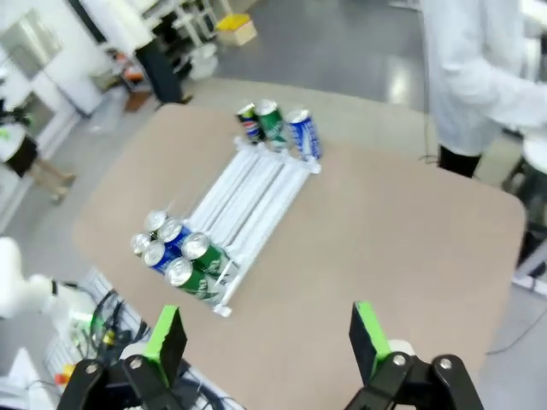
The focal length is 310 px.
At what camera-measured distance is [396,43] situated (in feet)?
7.172

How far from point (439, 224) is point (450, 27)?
0.370m

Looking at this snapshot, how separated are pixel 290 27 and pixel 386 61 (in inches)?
49.34

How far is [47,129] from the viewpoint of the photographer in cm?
320.4

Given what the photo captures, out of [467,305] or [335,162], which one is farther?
[335,162]

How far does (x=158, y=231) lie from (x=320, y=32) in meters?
2.748

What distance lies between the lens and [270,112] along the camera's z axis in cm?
64.8

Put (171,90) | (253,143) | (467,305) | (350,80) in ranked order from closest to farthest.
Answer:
1. (467,305)
2. (253,143)
3. (350,80)
4. (171,90)

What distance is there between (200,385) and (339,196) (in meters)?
0.554

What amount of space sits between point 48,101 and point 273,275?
13.451 feet

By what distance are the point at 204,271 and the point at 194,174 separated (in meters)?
0.360

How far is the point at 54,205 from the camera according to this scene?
272.3 centimetres

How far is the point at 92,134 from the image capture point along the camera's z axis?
3.090 meters

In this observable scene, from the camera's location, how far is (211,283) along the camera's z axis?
1.826 feet

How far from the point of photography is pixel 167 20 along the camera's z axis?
8.217 ft

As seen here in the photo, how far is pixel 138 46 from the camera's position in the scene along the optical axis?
184.8cm

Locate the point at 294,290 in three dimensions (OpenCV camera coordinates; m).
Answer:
(0.038, 0.147, 0.574)

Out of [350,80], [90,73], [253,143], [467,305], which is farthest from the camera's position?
[90,73]

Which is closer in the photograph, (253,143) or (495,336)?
(253,143)

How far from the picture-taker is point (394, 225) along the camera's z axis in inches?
22.37

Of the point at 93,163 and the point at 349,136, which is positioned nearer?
the point at 349,136

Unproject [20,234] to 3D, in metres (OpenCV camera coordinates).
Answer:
(-3.006, 0.253, 2.795)

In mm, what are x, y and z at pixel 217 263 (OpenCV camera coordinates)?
(-102, 90, 548)
